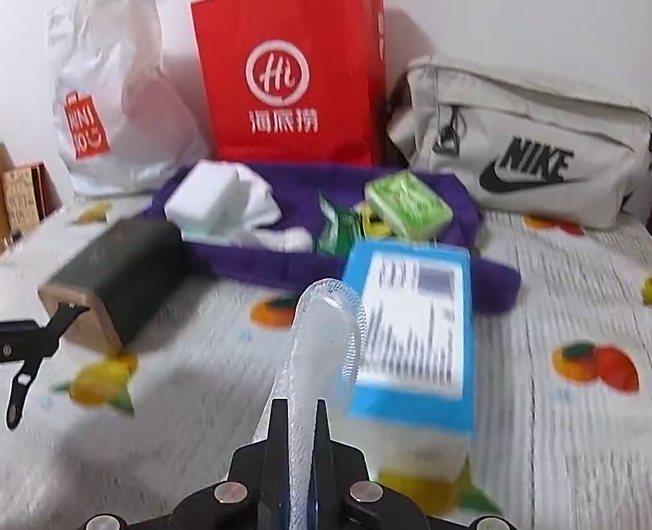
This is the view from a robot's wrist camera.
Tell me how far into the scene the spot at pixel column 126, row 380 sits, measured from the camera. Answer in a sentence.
The camera is 0.273 meters from the spot at pixel column 126, row 380.
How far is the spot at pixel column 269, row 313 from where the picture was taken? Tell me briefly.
Close to 0.332 meters.
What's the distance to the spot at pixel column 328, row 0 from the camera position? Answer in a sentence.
I'd say 0.408 meters.
